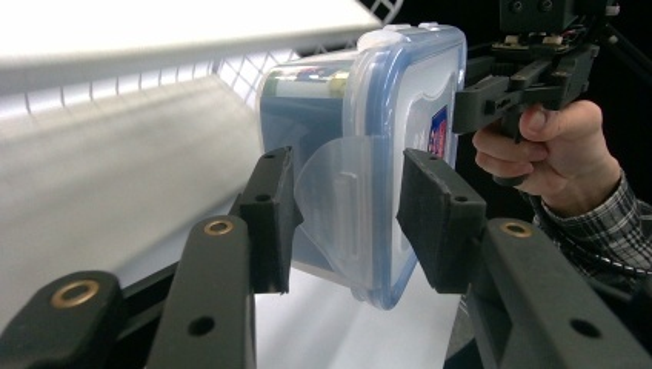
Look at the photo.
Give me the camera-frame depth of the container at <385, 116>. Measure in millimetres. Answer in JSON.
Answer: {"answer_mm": 110}
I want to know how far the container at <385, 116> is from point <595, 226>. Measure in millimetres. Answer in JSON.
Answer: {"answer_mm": 286}
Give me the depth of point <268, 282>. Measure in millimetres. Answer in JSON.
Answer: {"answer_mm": 86}
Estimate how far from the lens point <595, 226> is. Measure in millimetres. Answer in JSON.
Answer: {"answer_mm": 288}
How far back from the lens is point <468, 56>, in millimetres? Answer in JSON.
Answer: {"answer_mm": 249}
